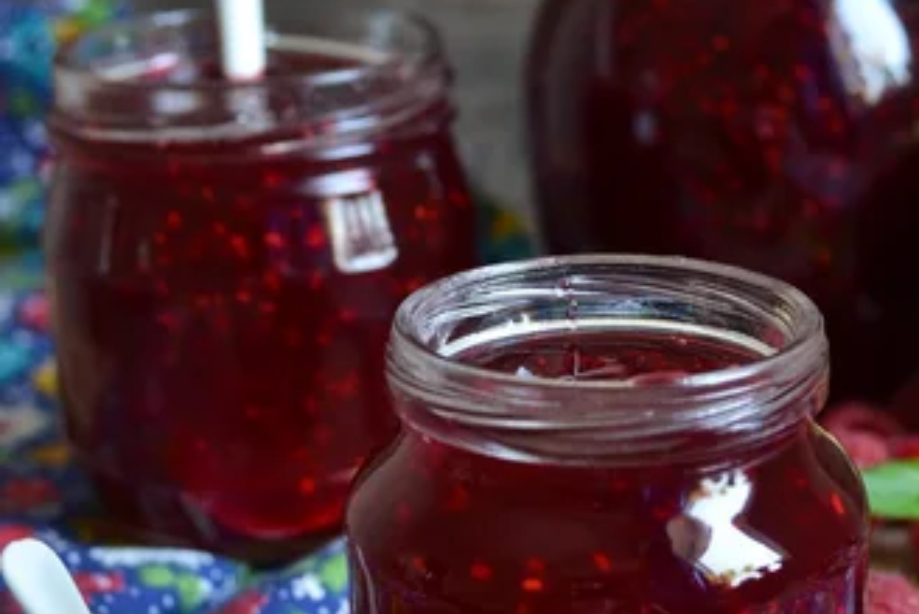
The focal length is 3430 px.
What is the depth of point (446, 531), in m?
0.491
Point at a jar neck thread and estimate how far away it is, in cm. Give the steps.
Position in the image: (606, 307)
Opposite edges: (388, 363), (825, 363)
Apparent span = 825 - 388 = 437 px
Real span ≈ 6.4 cm
Distance from the camera = focal length * real span / apparent span = 3430 * 6.4 / 437 = 50.2 cm
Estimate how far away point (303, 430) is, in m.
0.632
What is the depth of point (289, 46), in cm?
67.7
